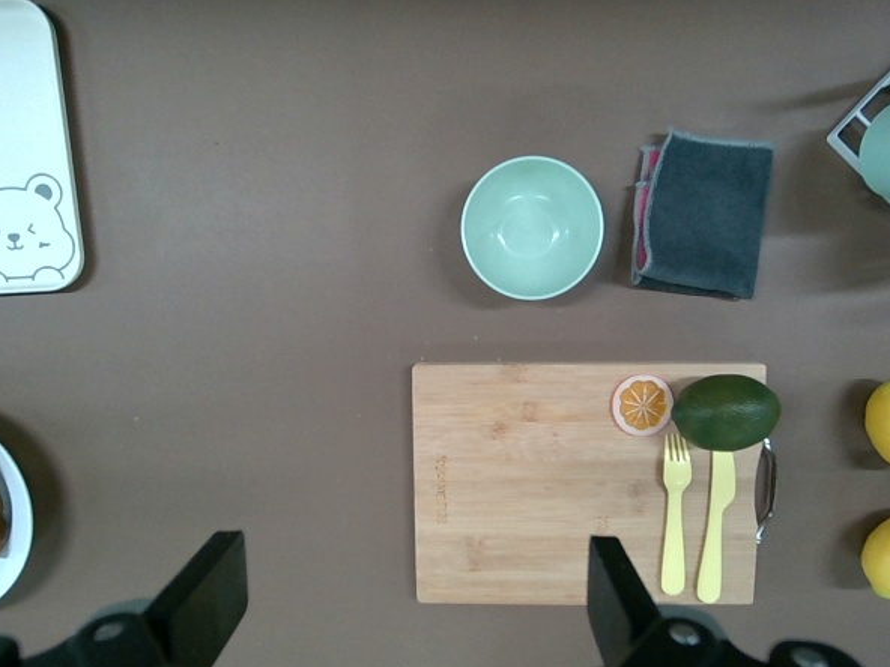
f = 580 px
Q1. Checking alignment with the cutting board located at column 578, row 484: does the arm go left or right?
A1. Right

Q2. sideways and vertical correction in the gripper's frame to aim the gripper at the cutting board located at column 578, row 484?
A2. Right 0.126 meters; down 0.124 meters

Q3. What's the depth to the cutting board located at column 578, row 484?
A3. Approx. 0.552 meters

